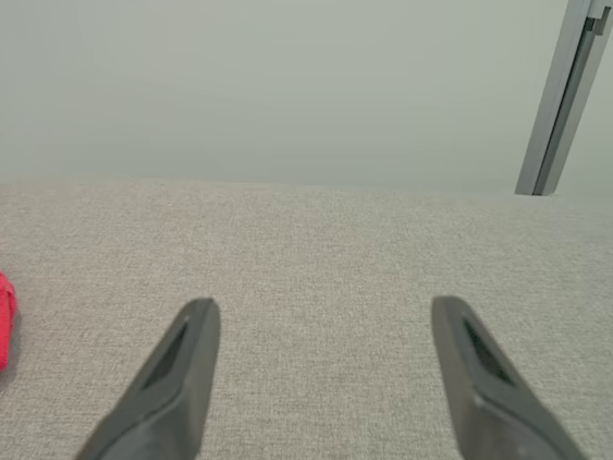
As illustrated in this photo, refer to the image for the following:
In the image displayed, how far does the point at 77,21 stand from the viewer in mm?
701

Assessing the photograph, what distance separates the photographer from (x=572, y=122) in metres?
0.756

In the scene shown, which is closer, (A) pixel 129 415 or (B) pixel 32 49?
(A) pixel 129 415

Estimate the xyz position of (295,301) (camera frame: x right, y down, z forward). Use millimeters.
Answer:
(-7, 43, 317)

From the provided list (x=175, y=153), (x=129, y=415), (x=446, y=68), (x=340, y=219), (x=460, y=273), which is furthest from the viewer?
(x=175, y=153)

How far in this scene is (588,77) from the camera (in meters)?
0.726

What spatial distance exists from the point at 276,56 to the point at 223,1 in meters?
0.089

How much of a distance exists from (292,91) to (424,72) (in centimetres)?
17.7

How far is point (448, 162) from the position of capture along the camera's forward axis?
0.781 meters

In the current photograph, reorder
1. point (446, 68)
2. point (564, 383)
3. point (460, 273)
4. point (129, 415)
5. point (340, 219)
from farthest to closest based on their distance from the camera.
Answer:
point (446, 68) → point (340, 219) → point (460, 273) → point (564, 383) → point (129, 415)

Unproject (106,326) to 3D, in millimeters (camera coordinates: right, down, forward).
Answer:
(-110, 53, 296)

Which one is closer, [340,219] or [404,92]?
[340,219]

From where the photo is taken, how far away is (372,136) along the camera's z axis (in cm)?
76.6

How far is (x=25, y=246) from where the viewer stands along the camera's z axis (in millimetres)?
374

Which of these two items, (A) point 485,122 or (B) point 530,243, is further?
(A) point 485,122

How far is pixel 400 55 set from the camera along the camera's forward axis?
27.98 inches

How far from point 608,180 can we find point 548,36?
0.251 meters

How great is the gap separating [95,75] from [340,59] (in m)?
0.322

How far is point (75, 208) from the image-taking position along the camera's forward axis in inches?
17.10

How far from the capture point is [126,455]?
0.069m

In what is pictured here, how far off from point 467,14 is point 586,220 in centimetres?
36.1

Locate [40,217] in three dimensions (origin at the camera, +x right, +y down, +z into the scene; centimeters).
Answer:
(-20.2, -0.9, 41.8)

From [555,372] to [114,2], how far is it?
2.166ft
